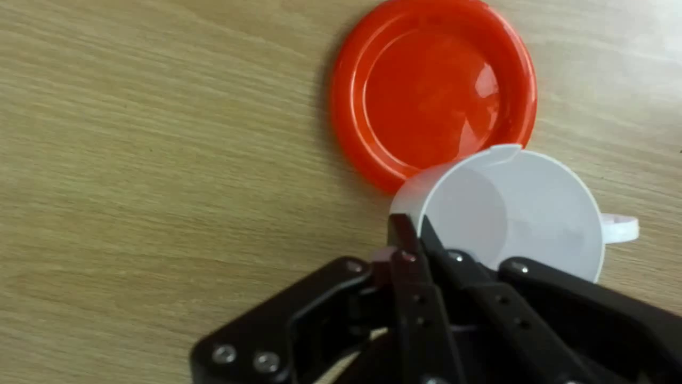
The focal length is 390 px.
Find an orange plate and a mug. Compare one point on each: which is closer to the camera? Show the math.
Orange plate: pixel (434, 99), depth ≈ 25.4 cm
Mug: pixel (508, 204), depth ≈ 20.6 cm
Comparison: 20.6 < 25.4
Closer to the camera: mug
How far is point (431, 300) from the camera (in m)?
0.097
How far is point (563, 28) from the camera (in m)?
0.262
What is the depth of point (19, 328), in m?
0.241
